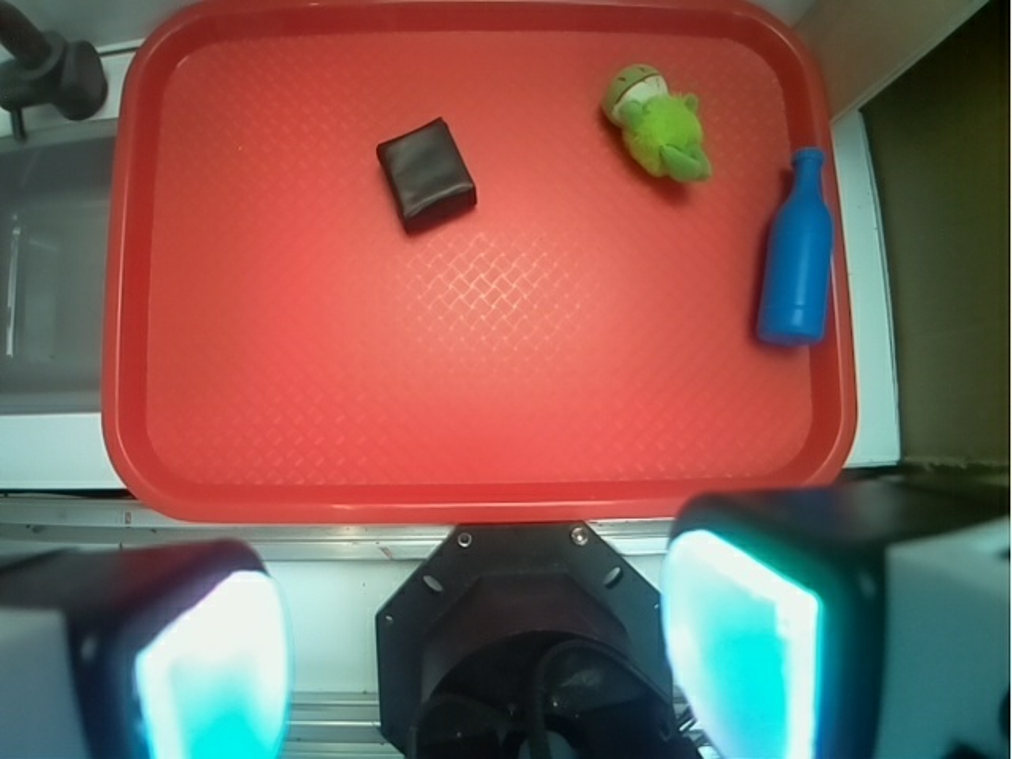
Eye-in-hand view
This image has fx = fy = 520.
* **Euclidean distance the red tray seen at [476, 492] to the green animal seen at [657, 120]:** 237 mm.
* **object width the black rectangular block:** 45 mm.
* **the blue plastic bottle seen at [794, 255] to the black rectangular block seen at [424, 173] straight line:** 220 mm.
